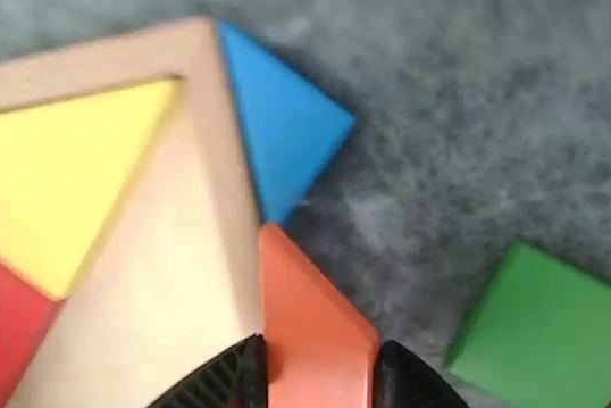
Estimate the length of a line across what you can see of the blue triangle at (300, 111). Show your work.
Actual size ≈ 2.2 cm
Edges: (241, 126), (335, 103)
Apparent size = √((335 − 241)² + (126 − 103)²) = 97 px
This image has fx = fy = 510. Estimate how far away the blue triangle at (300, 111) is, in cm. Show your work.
Distance = focal length × actual size / apparent size = 510 × 2.2 / 97 = 11.6 cm
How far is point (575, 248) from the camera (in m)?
0.121
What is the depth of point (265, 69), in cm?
11.4
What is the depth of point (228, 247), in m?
0.129
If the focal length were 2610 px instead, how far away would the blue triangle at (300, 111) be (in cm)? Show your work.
Distance = focal length × actual size / apparent size = 2610 × 2.2 / 97 = 59.2 cm
